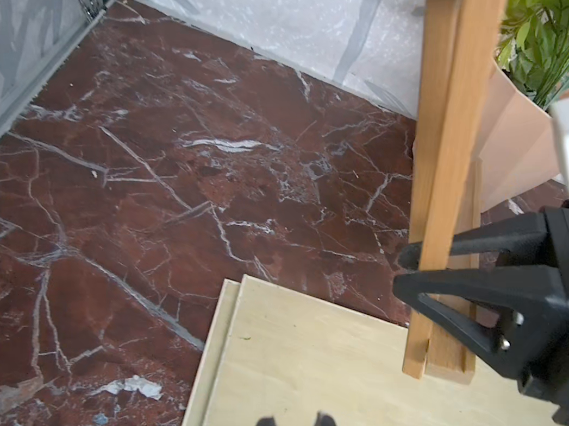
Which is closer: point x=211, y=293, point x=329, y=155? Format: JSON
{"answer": "point x=211, y=293"}
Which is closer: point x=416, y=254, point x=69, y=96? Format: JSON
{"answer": "point x=416, y=254"}
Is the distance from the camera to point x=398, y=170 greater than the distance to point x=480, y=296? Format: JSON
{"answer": true}
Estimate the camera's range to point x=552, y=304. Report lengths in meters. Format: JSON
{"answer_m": 0.159}
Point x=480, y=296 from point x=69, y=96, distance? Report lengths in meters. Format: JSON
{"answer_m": 0.463}
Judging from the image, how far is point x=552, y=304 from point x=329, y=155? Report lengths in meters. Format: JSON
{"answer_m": 0.377}
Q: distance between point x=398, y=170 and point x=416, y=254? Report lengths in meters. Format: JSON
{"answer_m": 0.341}
